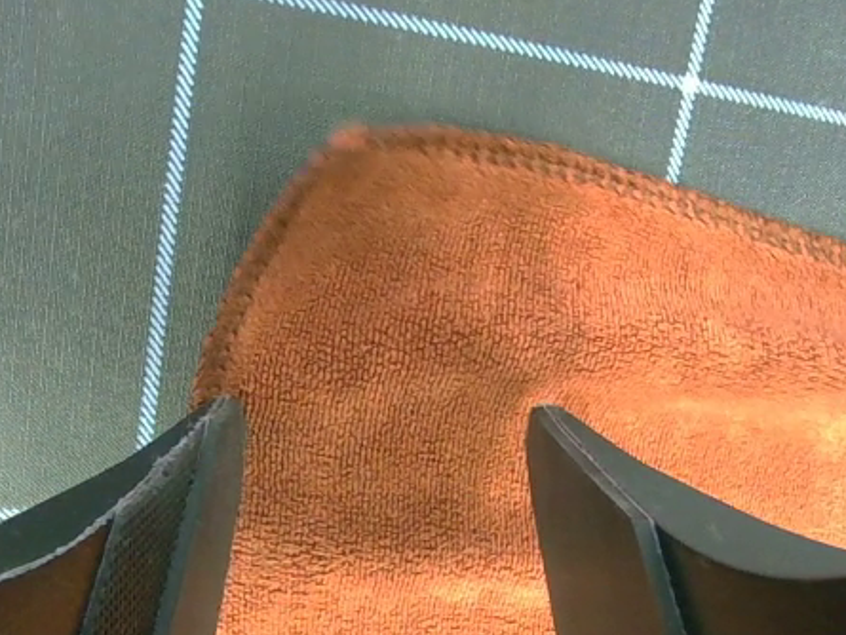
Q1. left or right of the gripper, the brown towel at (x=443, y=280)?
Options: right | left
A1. right

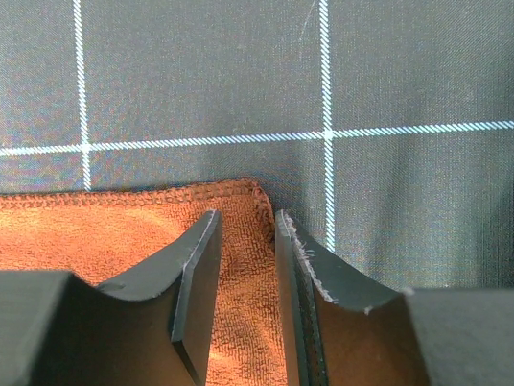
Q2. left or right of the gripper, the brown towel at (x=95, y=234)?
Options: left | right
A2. left

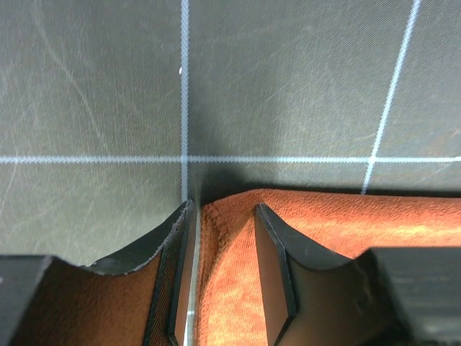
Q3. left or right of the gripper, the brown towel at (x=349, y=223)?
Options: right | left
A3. right

